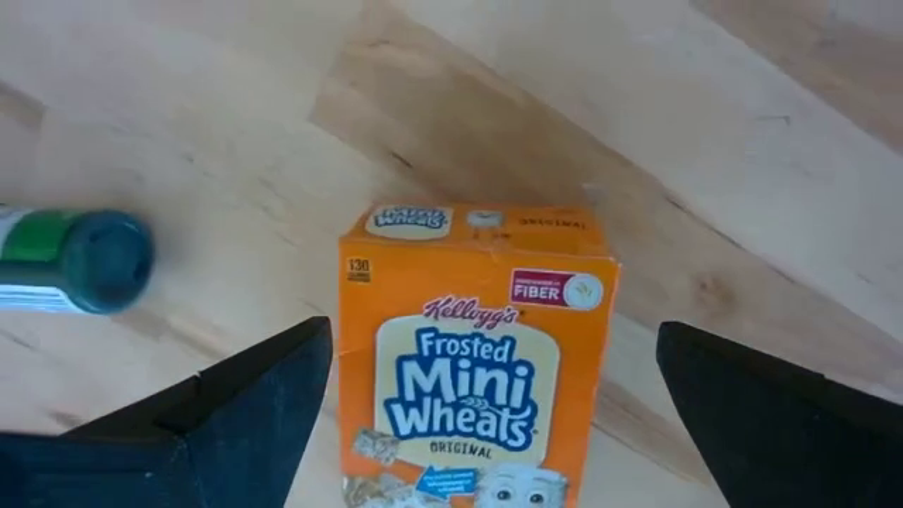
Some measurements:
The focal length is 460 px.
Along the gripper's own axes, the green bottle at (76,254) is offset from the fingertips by 12 centimeters left, 1 centimeter up and 3 centimeters forward.
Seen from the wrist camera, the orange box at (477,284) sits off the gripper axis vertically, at 1 centimeter up.
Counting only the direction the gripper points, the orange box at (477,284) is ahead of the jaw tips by 1 centimeter.
